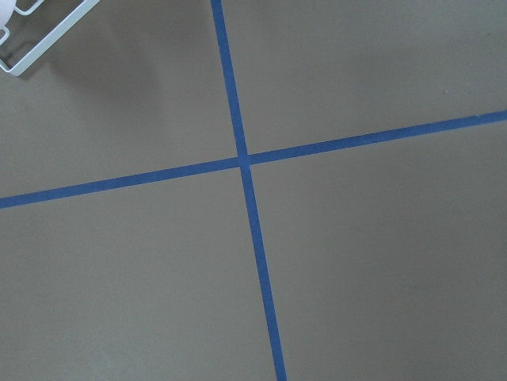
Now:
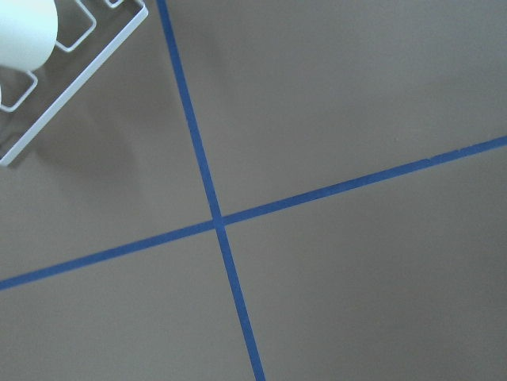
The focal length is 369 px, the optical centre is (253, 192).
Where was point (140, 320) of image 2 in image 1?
[152, 255]
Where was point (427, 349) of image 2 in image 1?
[446, 313]
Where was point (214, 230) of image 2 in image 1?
[238, 168]
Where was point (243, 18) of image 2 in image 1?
out of view
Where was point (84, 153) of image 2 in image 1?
[103, 71]
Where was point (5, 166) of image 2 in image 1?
[16, 76]
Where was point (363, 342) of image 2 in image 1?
[381, 299]
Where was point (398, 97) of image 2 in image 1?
[454, 43]
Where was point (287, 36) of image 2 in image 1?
out of view
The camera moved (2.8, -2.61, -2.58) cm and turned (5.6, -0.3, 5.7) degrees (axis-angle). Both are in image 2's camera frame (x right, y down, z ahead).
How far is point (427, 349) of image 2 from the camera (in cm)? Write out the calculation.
In image 1: (446, 313)
Lens distortion: small
Without the rotation = (446, 313) rotated by (-5.6, 0.3, -5.7) degrees = (469, 334)
Disparity in x = 469 − 427 = 42 px
Pixels from centre = 469 − 253 = 216 px
Depth = (focal length × move right − pixels from centre × move ahead) / disparity = (369 × 2.8 − 216 × (-2.58)) / 42 = (1033.2 − (-557.28)) / 42 = 1590.48 / 42 = 37.9 cm
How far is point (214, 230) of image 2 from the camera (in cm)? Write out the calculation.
In image 1: (238, 168)
Lens distortion: small
Without the rotation = (238, 168) rotated by (-5.6, 0.3, -5.7) degrees = (239, 206)
Disparity in x = 239 − 214 = 25 px
Pixels from centre = 239 − 253 = -14 px
Depth = (focal length × move right − pixels from centre × move ahead) / disparity = (369 × 2.8 − (-14) × (-2.58)) / 25 = (1033.2 − 36.12) / 25 = 997.08 / 25 = 39.9 cm
